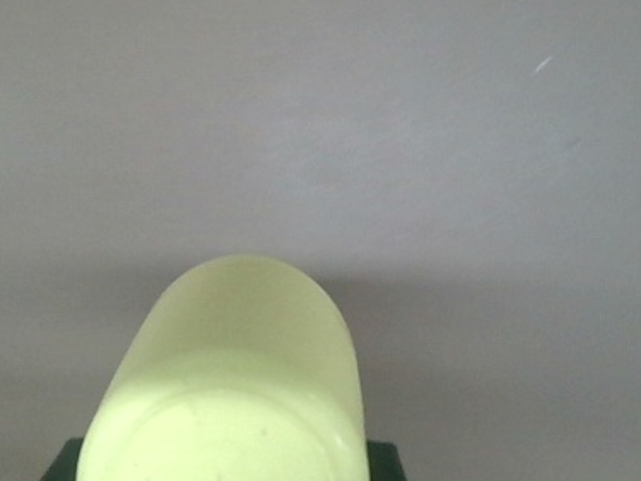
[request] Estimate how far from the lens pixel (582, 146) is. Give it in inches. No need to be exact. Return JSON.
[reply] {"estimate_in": 14}
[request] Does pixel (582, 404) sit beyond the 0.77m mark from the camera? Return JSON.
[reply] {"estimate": false}
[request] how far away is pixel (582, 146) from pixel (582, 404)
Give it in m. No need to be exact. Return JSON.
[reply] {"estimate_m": 0.14}
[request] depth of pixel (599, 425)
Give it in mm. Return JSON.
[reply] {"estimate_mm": 365}
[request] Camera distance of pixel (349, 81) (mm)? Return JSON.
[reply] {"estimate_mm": 362}
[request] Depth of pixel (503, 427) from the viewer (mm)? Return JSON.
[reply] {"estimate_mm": 367}
